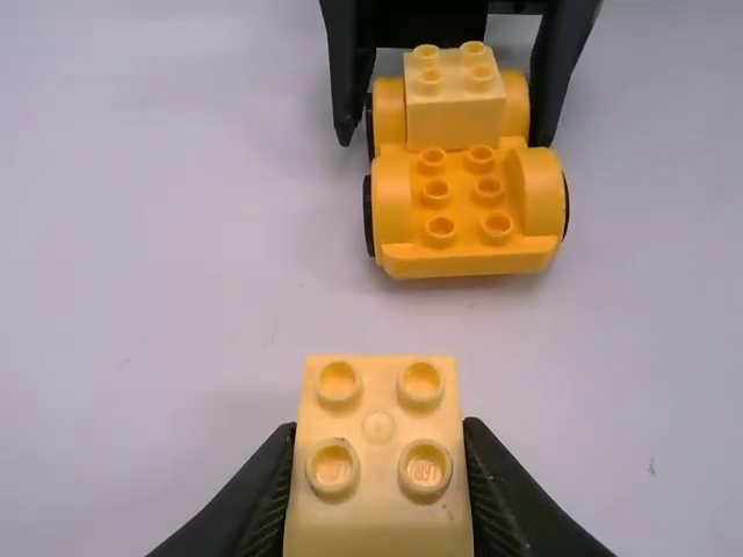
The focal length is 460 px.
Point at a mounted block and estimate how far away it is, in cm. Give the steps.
Location: (454, 117)
Opposite edges: (406, 97), (507, 95)
Span in the image = √((507 - 406)² + (97 - 95)²) = 101 px
Physical span ≈ 3.1 cm
Distance from the camera = focal length × physical span / span in the image = 460 × 3.1 / 101 = 14.1 cm
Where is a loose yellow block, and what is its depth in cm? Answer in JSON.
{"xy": [379, 511], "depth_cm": 7.6}
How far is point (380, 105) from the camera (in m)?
0.15
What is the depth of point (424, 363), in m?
0.09
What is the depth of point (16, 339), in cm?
14.3
